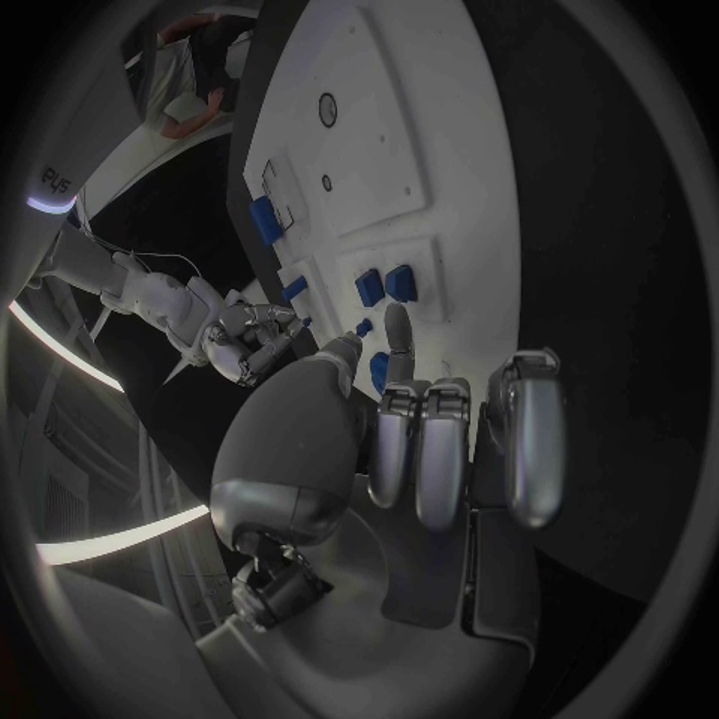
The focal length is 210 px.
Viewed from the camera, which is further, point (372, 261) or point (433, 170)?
point (372, 261)

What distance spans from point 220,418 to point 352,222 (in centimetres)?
147.3

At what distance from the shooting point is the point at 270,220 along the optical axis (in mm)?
258

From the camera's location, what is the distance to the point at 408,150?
0.090 metres

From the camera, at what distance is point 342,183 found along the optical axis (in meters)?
0.138

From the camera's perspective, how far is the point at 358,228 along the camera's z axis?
6.03 inches

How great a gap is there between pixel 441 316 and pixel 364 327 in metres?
0.101

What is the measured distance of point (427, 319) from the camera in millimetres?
151

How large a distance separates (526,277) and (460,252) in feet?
0.137

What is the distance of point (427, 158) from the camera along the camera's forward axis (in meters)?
0.091

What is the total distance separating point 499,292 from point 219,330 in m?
0.327

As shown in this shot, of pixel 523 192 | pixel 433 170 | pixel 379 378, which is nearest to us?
pixel 523 192

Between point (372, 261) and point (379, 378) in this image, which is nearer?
point (372, 261)

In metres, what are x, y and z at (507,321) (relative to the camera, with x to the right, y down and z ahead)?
(0.091, -0.021, 0.107)

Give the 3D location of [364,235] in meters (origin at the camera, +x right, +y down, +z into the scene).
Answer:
(0.002, -0.088, 0.164)

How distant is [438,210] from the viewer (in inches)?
4.16

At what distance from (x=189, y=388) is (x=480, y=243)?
1497 mm

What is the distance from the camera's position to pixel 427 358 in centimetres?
18.5

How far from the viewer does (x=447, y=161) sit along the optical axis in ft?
0.277

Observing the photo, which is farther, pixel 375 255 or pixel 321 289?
pixel 321 289

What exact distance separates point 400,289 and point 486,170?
0.081 m

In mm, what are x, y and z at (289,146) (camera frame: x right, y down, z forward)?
(-77, -184, 161)

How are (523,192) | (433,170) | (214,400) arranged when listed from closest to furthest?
(523,192) < (433,170) < (214,400)
